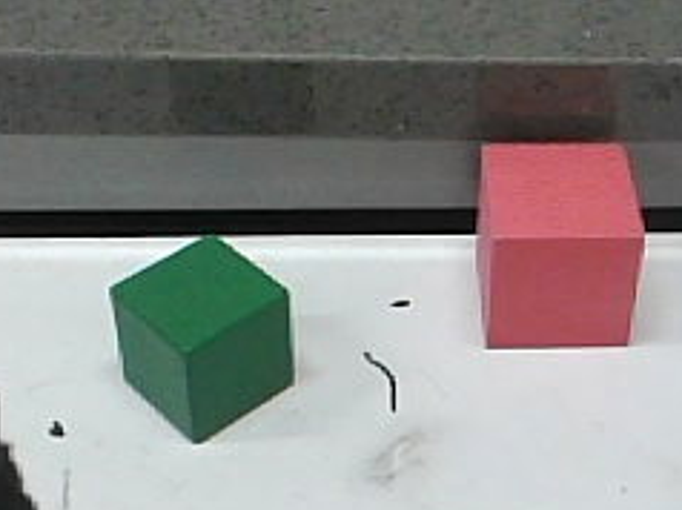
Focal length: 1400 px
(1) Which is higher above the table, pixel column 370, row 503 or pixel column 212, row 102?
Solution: pixel column 212, row 102
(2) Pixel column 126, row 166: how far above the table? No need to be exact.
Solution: 34 mm
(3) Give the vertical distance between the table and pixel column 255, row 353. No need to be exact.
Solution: 28 mm
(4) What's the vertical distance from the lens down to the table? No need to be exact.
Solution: 404 mm
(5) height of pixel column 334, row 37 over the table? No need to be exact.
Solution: 95 mm
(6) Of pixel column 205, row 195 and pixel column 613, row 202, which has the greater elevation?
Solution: pixel column 613, row 202
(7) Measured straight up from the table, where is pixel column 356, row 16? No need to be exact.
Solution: 95 mm
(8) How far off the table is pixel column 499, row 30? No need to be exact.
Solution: 95 mm
